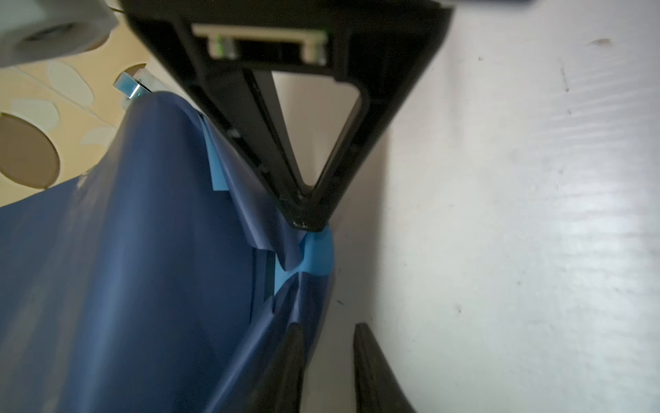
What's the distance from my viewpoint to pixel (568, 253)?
Approximately 8.5cm
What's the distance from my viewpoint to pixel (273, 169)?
Approximately 8.9cm
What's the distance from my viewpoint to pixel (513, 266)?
Approximately 9.1cm
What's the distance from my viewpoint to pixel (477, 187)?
Approximately 10.7cm
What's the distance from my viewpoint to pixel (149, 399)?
Approximately 7.9cm
